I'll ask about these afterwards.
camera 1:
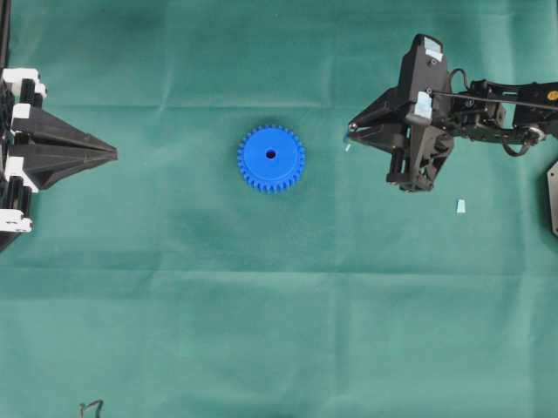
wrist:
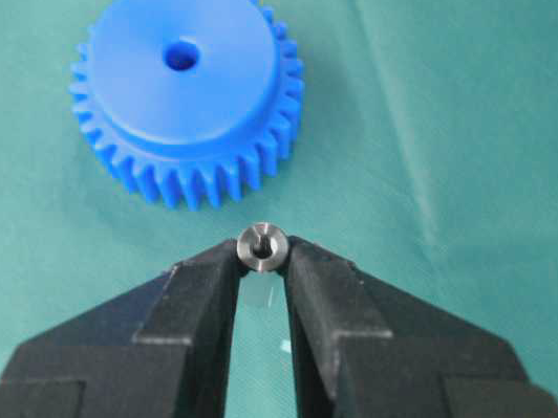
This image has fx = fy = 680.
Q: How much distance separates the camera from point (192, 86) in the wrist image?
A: Estimated at 230 mm.
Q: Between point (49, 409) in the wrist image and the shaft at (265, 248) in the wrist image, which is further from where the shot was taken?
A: The shaft at (265, 248) in the wrist image is farther.
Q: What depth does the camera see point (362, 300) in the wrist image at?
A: I'd say 107 mm.
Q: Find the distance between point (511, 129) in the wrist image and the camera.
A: 280 mm or so.
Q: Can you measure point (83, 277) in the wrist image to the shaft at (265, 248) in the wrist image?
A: approx 127 mm
